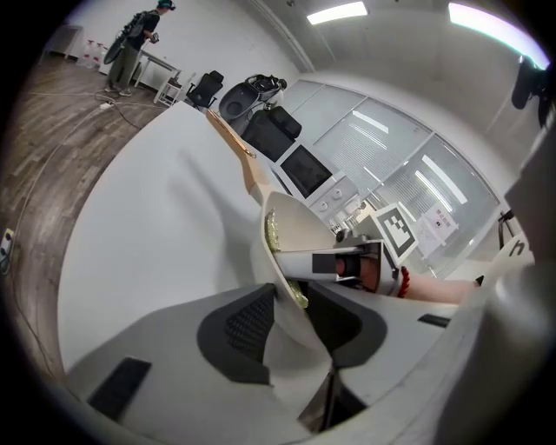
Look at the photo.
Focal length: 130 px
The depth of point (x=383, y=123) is 125.0 cm.
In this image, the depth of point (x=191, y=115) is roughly 38.7 cm.
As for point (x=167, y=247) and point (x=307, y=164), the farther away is point (x=307, y=164).
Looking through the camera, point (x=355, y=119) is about 148.8 cm away.
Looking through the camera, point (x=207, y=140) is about 36.2 cm away.
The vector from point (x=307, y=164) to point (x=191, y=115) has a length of 57.0 cm.
